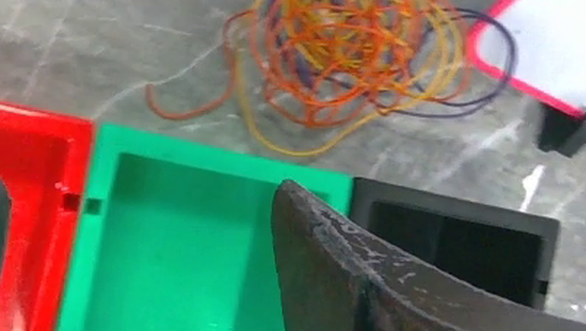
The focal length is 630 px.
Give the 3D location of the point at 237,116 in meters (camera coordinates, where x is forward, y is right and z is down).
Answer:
(0.361, -0.032, -0.028)

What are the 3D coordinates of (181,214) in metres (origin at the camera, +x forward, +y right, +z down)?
(0.349, -0.063, 0.027)

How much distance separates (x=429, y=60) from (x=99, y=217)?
0.796 ft

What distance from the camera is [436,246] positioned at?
416 mm

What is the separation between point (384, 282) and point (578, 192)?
415mm

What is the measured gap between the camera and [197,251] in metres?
0.355

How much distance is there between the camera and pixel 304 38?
35.2cm

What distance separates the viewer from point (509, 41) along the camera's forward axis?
0.381 metres

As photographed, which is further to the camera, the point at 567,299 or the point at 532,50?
the point at 567,299

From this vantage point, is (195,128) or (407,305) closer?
(407,305)

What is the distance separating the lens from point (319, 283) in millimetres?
109

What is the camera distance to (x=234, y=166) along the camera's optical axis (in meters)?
0.278

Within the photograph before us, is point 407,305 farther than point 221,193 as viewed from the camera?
No

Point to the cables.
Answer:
[356, 38]

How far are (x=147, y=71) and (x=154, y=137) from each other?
0.087m

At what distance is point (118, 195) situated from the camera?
33.3 cm

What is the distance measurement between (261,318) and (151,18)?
0.173 metres

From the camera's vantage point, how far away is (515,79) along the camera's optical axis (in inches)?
15.89
